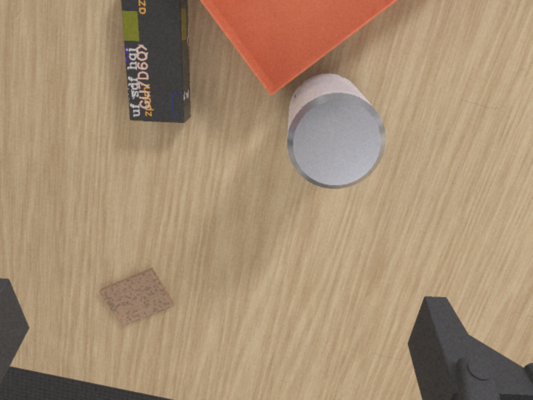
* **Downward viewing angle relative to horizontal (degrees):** 69
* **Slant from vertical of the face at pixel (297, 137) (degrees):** 89
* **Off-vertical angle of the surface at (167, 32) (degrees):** 90
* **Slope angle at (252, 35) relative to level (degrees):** 0
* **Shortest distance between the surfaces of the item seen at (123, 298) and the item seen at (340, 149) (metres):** 0.21
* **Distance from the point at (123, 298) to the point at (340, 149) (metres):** 0.31
